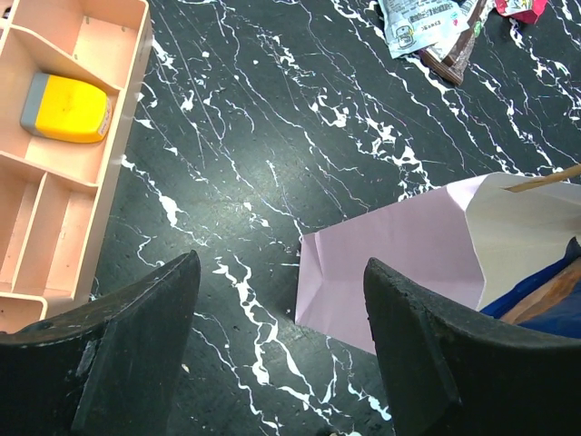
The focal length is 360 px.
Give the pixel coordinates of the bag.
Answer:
(399, 263)

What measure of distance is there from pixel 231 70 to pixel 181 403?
30.2cm

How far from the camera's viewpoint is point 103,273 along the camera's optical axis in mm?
288

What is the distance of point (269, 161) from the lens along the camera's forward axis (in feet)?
1.114

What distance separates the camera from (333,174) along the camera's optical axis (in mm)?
354

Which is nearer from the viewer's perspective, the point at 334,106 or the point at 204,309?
the point at 204,309

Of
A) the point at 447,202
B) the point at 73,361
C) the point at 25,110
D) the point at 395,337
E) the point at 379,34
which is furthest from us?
the point at 379,34

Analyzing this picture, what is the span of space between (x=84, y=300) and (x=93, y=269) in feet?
0.079

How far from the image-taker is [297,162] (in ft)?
1.137

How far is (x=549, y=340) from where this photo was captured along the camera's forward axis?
0.066 meters

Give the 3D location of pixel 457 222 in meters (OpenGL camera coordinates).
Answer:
(0.072, -0.001, -0.148)

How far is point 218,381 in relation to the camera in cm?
29.5

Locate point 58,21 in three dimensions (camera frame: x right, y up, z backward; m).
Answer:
(-0.176, 0.155, -0.274)

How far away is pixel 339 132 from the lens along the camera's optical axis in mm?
364

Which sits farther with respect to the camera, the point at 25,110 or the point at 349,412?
the point at 349,412

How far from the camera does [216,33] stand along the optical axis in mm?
349

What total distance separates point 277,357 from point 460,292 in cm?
20.3

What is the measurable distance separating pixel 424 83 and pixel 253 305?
1.012ft
